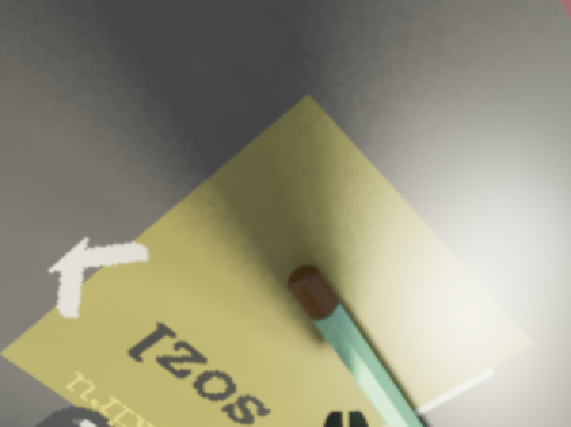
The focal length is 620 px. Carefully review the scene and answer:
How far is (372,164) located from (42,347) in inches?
3.52

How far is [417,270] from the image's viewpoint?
12.7cm

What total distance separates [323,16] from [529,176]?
0.049 m

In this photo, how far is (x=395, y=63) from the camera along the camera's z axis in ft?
0.350

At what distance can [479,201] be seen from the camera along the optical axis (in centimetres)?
11.8

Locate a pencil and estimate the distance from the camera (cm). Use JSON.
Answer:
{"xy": [384, 396], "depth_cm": 13.7}

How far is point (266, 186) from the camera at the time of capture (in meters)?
0.121

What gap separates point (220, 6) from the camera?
10.5 centimetres

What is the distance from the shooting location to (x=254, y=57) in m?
0.109

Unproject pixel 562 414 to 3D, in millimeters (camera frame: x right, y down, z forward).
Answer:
(67, 49, 144)

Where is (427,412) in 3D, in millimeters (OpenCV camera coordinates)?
(35, 49, 148)

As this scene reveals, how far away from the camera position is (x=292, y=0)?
0.103 m

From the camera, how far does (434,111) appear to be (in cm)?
11.0
